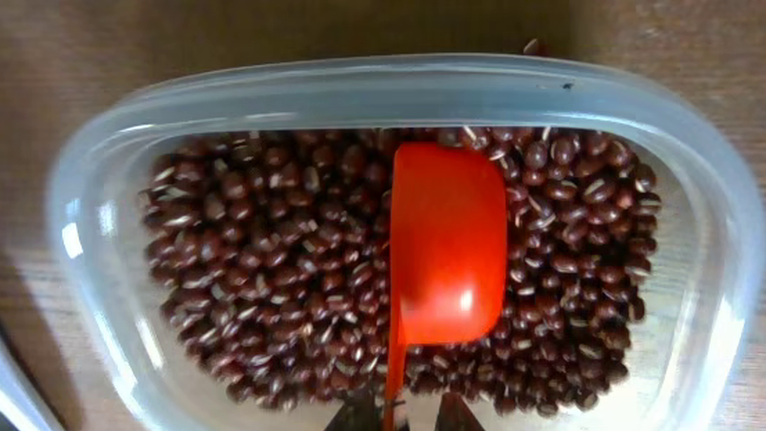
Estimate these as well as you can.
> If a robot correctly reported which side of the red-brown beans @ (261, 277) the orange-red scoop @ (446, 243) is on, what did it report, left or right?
right
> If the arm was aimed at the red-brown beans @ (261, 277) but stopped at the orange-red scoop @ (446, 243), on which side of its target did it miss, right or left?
right
